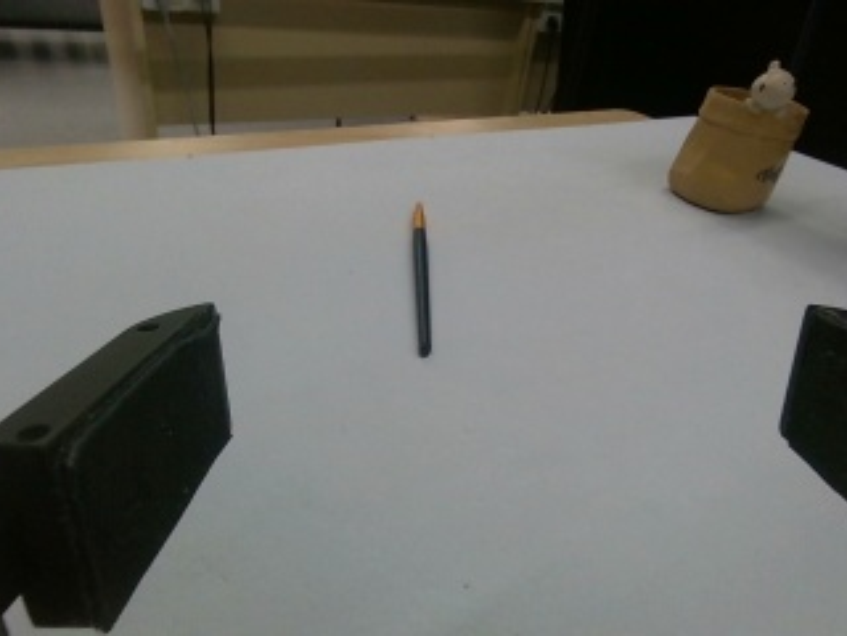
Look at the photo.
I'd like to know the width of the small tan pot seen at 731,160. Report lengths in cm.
About 6.9cm.
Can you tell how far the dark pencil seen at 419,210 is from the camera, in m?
About 0.350m.
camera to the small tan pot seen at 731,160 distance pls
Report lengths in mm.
About 415mm.
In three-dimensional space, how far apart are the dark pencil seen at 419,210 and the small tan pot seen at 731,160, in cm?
About 23.8cm.
